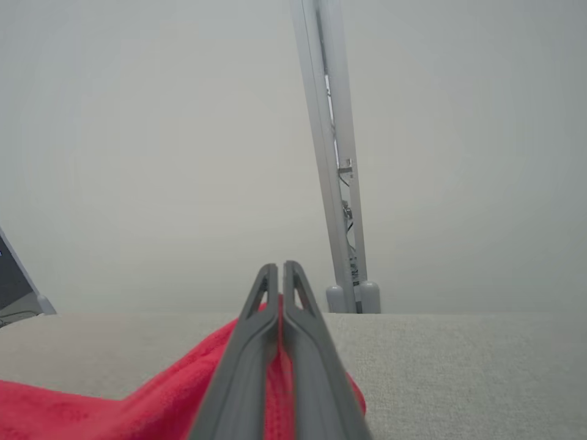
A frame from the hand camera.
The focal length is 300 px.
Under 7 inches from the camera, the spot at pixel x=67, y=382? Write 1 for yes and 0 for no.

0

distance from camera to the grey upright post near x=335, y=183? Use a full sentence.

The depth at the grey upright post near x=335, y=183 is 23.1 inches.

Between the spot at pixel x=583, y=261 and the spot at pixel x=60, y=293, what's closest to the camera? Use a full sentence.

Comparing the spot at pixel x=583, y=261 with the spot at pixel x=60, y=293, the nearer to the camera is the spot at pixel x=583, y=261.

Work out how far the spot at pixel x=11, y=44 is from the camera's viewpoint. Use a full sentence.

From the viewpoint of this photo, the spot at pixel x=11, y=44 is 24.6 inches away.

what's the real distance the grey upright post near x=335, y=183 to the spot at pixel x=583, y=261
Use a full sentence.

The segment joining the grey upright post near x=335, y=183 and the spot at pixel x=583, y=261 has a length of 17.6 inches.

Between the spot at pixel x=477, y=236 and the spot at pixel x=534, y=46, which is nearer the lens? Use a full sentence.

Of the spot at pixel x=534, y=46 and the spot at pixel x=477, y=236, the lower depth value goes to the spot at pixel x=534, y=46.

what is distance of the spot at pixel x=457, y=31 to the camera
Use a full sentence.

The estimated depth of the spot at pixel x=457, y=31 from the camera is 18.3 inches.

How far is it from the spot at pixel x=67, y=382 over to the spot at pixel x=477, y=236? Use a full sentence.

The segment joining the spot at pixel x=67, y=382 and the spot at pixel x=477, y=236 has a length of 25.9 inches.

